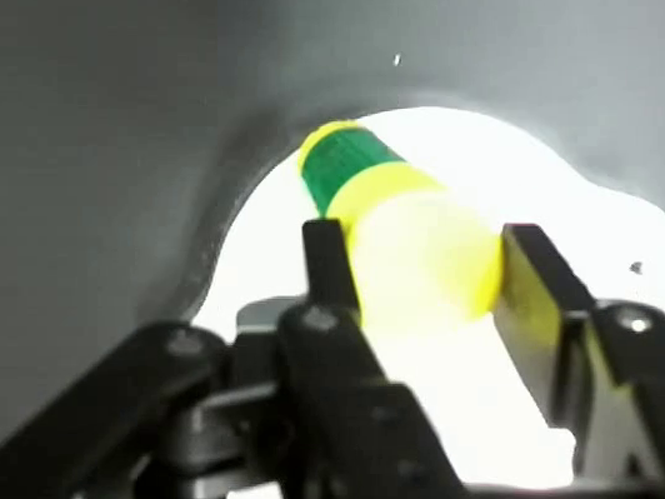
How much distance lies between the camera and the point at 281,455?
123 mm

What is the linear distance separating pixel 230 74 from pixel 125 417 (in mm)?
230

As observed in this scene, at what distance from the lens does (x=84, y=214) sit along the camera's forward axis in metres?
0.33

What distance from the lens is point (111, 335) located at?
1.121ft

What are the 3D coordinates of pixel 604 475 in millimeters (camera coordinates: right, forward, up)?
(34, 122, -28)

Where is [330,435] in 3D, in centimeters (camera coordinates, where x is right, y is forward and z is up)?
(0.0, 9.7, -1.9)

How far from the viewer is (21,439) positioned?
10.0 cm

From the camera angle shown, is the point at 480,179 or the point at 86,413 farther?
the point at 480,179

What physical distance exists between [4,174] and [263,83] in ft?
0.32

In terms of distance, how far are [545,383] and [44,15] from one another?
0.23m

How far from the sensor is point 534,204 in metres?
0.33

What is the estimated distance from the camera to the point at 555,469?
1.227 feet

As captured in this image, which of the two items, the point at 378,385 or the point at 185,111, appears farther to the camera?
the point at 185,111

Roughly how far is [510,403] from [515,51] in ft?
0.44

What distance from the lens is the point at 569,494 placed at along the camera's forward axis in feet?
0.33

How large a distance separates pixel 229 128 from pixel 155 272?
60 mm

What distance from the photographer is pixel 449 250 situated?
0.549ft

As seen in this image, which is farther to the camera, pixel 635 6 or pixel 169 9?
pixel 635 6

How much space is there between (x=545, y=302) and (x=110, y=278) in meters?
0.22

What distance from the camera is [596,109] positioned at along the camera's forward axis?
34.0 centimetres

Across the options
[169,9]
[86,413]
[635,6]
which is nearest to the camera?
[86,413]

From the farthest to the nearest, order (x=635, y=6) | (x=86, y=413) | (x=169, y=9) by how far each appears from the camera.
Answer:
(x=635, y=6)
(x=169, y=9)
(x=86, y=413)

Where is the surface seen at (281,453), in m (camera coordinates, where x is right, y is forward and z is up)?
(-0.007, 0.123, -0.027)
